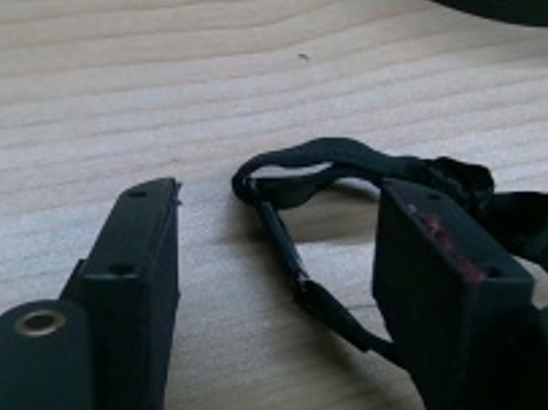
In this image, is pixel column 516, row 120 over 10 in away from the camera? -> No.
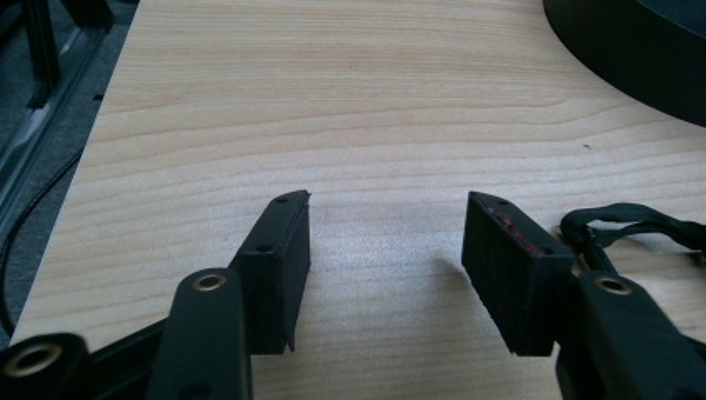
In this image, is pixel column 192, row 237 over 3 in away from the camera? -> Yes.
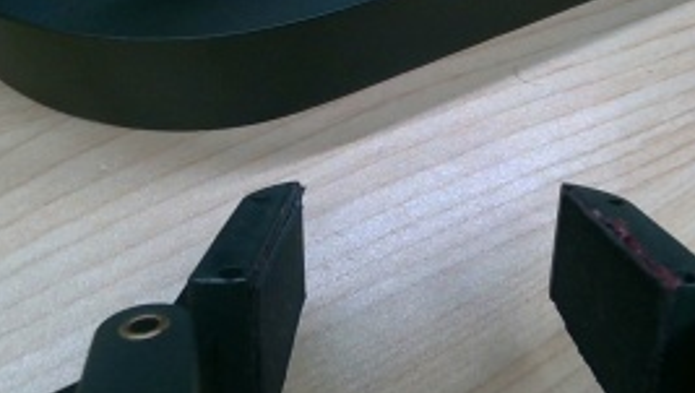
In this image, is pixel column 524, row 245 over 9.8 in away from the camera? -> No.
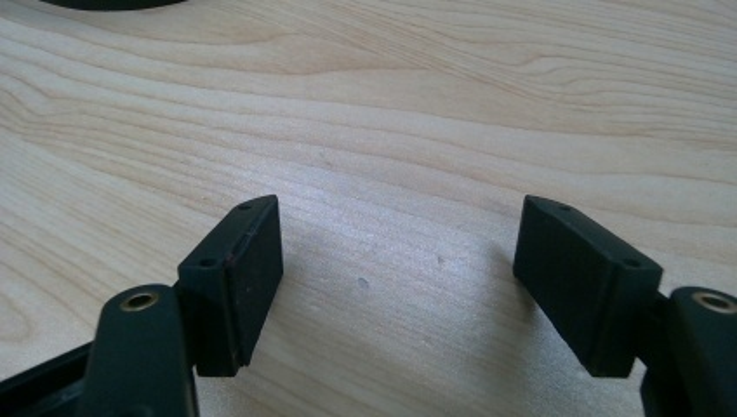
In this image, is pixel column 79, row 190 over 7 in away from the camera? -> No.
